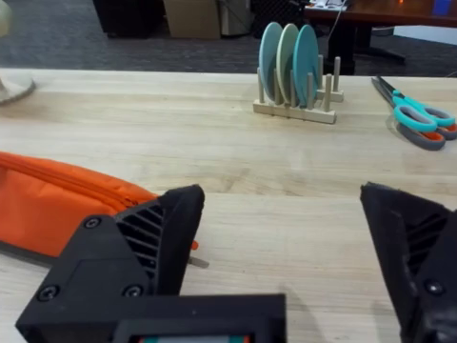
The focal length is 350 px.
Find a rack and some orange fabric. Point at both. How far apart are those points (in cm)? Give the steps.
Rack: pixel (317, 112), depth ≈ 50.8 cm
Orange fabric: pixel (35, 194), depth ≈ 30.8 cm
Difference across the image ≈ 29.0 cm
Depth difference = 50.8 − 30.8 = 20.0 cm
Total distance = √(difference across the image² + depth difference²) = √(29.0² + 20.0²) = 35.2 cm
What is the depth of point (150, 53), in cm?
292.5
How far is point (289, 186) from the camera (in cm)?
41.4
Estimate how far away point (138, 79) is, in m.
0.633
